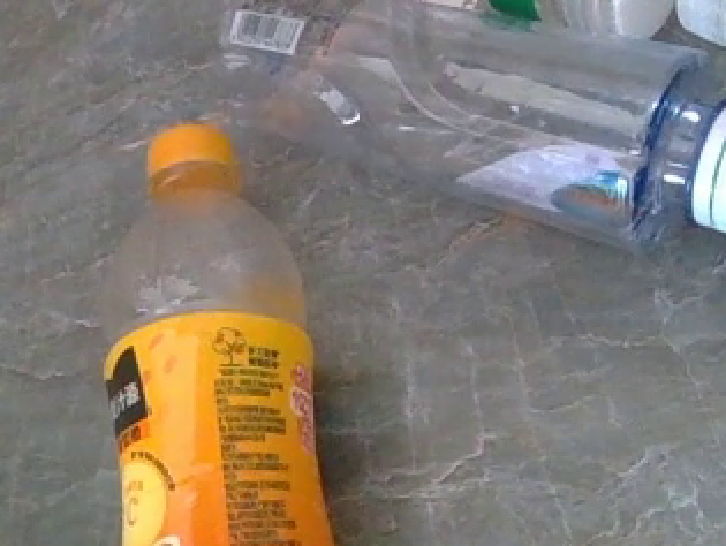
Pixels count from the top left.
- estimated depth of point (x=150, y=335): 9.9 inches.
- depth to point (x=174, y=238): 10.7 inches.
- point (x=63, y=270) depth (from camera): 14.7 inches.
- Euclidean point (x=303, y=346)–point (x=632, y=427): 3.7 inches.
